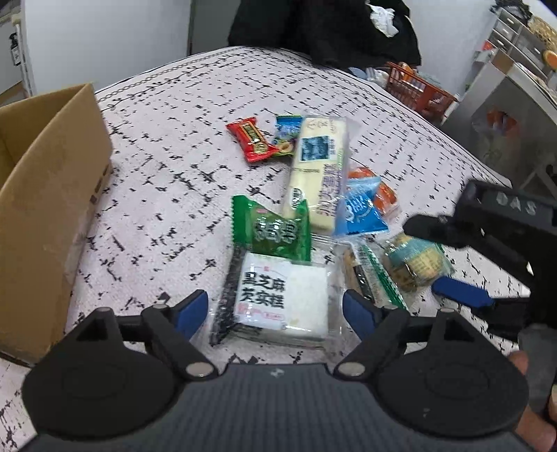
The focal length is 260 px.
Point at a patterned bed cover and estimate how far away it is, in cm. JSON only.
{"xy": [167, 181], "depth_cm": 21.5}
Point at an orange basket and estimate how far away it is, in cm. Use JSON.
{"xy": [417, 90], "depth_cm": 40.6}
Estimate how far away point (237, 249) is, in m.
0.168
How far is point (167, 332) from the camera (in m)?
0.076
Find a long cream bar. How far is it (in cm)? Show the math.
Position in the image: (319, 173)
Endpoints: (291, 165), (346, 178)
Size in the image = sqrt((346 - 291)^2 + (178 - 165)^2) = 57 px
Actual size ≈ 4.6 cm
Depth = focal length * actual size / size in the image = 260 * 4.6 / 57 = 21.0 cm
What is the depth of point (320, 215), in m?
0.187
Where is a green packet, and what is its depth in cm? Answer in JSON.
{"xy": [278, 233], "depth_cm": 16.4}
